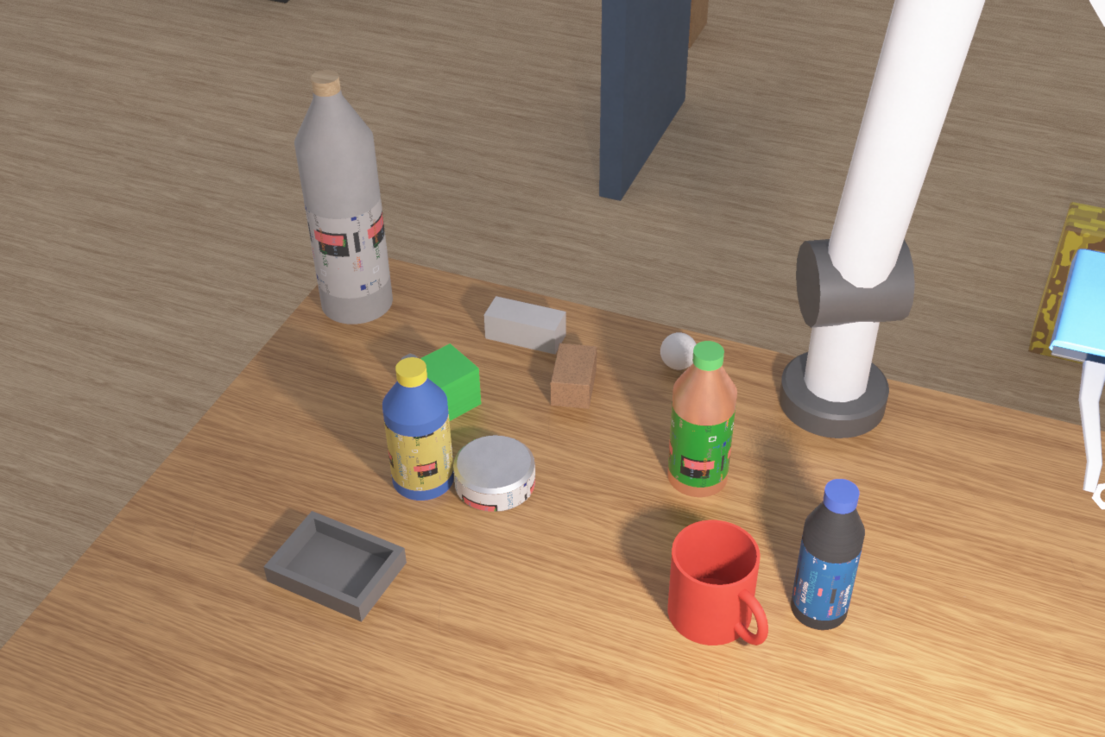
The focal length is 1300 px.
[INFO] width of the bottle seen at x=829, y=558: 0.2 feet.
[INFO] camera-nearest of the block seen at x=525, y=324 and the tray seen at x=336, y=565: The tray.
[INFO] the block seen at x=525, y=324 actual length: 0.3 feet.
